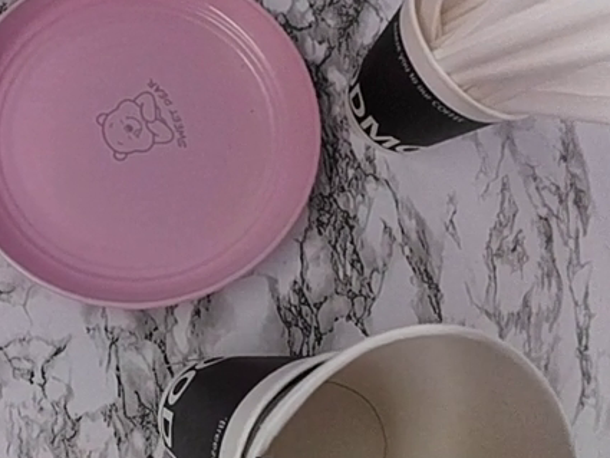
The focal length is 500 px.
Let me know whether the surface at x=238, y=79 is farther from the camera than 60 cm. No.
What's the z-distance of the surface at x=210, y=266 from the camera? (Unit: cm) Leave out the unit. 25
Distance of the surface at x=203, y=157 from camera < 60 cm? Yes.
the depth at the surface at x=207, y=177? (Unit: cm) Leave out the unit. 27
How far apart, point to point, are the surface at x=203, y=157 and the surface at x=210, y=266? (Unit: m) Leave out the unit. 0.06
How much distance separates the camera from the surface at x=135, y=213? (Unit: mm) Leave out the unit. 252
